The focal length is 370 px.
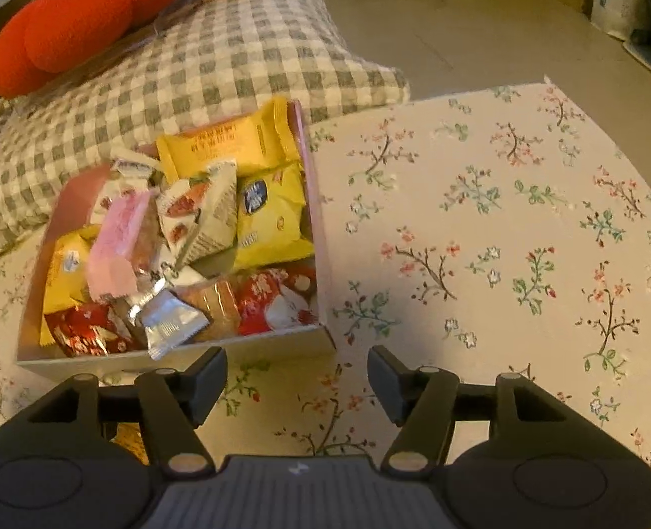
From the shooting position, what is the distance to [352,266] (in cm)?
24.8

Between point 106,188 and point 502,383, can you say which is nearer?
point 502,383

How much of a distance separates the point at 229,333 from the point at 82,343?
10.0cm

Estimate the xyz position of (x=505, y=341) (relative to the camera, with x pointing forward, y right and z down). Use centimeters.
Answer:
(20.4, 10.9, 4.6)

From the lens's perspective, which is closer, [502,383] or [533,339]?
[502,383]

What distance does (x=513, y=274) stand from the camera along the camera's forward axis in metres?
0.22

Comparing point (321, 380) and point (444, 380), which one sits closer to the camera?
point (444, 380)

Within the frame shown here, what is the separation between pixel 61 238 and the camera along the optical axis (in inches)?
10.28

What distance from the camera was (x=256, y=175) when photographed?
263 millimetres

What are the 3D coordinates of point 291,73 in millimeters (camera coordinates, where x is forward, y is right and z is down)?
(302, -28, -171)

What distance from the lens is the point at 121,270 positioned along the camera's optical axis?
0.20 meters

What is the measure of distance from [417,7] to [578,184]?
1230 millimetres

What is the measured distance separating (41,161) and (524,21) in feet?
4.80

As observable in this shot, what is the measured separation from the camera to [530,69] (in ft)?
2.78

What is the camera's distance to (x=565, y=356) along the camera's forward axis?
0.19 meters

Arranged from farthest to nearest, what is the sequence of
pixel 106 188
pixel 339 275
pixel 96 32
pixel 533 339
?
pixel 96 32, pixel 106 188, pixel 339 275, pixel 533 339

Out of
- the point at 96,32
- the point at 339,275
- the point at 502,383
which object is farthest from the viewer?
the point at 96,32

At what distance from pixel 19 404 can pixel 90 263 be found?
0.598 ft

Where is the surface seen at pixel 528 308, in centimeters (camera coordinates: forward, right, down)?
(21.1, 13.0, 2.7)

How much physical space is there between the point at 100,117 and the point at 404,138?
0.29 meters

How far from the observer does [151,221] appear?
23.5cm

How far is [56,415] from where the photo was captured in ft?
0.21

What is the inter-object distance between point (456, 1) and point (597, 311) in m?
1.42
